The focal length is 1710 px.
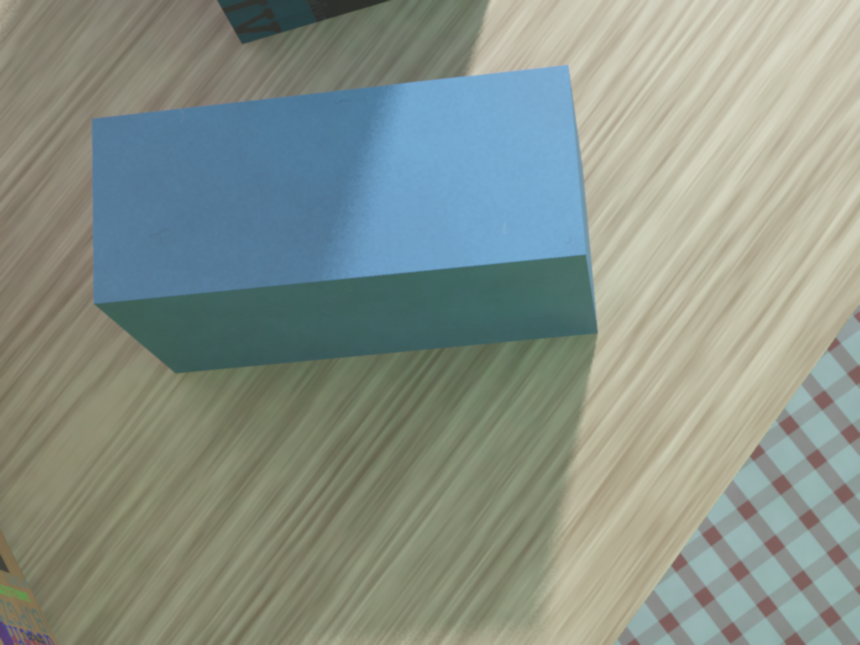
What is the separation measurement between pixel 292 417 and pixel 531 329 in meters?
0.055

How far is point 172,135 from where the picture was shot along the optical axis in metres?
0.329

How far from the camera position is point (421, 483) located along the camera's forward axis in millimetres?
361

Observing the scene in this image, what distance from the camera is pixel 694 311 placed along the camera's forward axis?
0.363m

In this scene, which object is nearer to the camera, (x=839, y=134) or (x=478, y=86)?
(x=478, y=86)

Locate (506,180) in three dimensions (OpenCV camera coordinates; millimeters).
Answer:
(14, -26, 317)

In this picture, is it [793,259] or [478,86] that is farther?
[793,259]

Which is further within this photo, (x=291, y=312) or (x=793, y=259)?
(x=793, y=259)

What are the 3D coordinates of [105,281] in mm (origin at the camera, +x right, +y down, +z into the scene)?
(-61, -8, 323)

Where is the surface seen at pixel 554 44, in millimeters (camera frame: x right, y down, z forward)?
(28, -62, 384)

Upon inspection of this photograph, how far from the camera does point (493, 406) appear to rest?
363 mm

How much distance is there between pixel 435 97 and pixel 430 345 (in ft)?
0.209

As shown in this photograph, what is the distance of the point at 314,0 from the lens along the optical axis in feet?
1.253

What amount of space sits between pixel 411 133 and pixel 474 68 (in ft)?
0.221

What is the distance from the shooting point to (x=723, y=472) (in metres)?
0.353

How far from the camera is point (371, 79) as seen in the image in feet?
1.271

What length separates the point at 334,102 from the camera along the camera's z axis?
32.6cm

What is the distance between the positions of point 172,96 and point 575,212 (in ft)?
0.398

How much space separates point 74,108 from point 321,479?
10.6cm

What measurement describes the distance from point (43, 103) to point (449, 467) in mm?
129

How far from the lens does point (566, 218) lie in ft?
1.029
